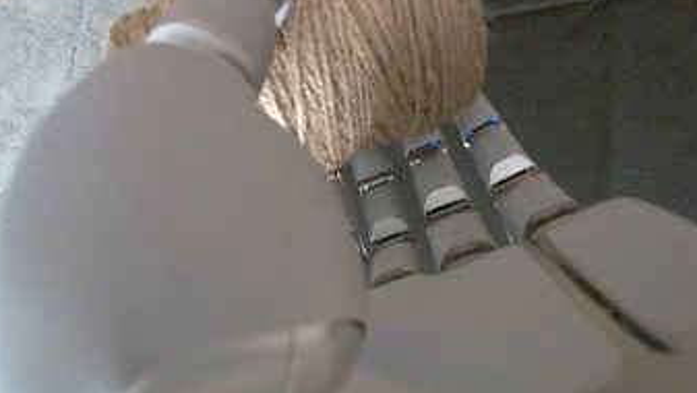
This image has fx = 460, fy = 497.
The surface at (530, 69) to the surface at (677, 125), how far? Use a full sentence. From the surface at (530, 69) to the surface at (677, 125) it is 11 cm.
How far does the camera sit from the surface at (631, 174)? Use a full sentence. From the lens, the surface at (631, 174) is about 33 cm away.
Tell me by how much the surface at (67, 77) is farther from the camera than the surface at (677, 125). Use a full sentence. From the viewpoint, the surface at (67, 77) is farther than the surface at (677, 125) by approximately 43 cm.
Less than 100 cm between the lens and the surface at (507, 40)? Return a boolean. True
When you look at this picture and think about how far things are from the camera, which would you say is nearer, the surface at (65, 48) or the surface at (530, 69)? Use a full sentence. The nearer to the camera, of the surface at (65, 48) and the surface at (530, 69), is the surface at (530, 69).
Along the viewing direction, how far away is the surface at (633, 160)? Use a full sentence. In this image, the depth of the surface at (633, 160) is roughly 32 cm.
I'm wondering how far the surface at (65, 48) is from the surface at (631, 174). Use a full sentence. As the crow flies, the surface at (631, 174) to the surface at (65, 48) is 81 cm.
